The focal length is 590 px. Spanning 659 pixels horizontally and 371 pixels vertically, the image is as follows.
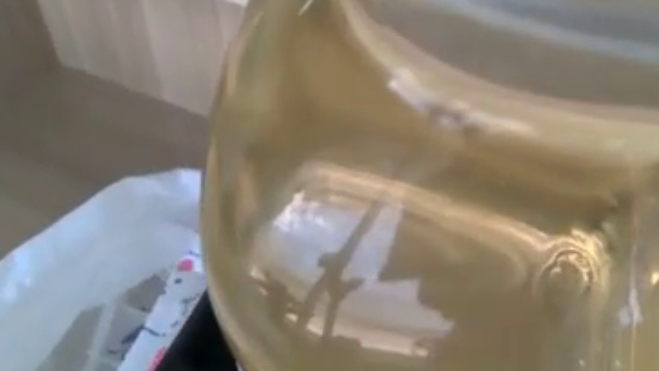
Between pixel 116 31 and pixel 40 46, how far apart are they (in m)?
0.128

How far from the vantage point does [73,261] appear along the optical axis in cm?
42.9

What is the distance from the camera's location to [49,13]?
31.14 inches

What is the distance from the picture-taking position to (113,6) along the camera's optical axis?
0.719 meters

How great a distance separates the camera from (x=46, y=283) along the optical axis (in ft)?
1.359

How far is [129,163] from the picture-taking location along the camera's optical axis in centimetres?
67.5

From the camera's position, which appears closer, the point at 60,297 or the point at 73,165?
the point at 60,297

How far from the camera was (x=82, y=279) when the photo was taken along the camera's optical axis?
0.433m

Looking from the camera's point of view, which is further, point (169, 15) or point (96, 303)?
point (169, 15)

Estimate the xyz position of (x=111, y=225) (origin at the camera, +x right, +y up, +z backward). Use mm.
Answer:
(-159, -30, -456)

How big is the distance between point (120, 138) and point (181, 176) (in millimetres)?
282

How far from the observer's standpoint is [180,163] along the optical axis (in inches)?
25.90

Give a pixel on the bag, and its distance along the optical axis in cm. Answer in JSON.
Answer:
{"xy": [11, 368], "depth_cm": 40.2}

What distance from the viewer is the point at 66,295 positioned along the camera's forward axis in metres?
0.429

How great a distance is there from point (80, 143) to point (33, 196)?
0.106 meters

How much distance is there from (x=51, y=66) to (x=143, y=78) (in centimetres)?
15.1

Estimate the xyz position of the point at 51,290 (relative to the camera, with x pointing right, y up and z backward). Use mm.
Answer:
(-186, -72, -419)

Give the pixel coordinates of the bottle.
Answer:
[556, 257]
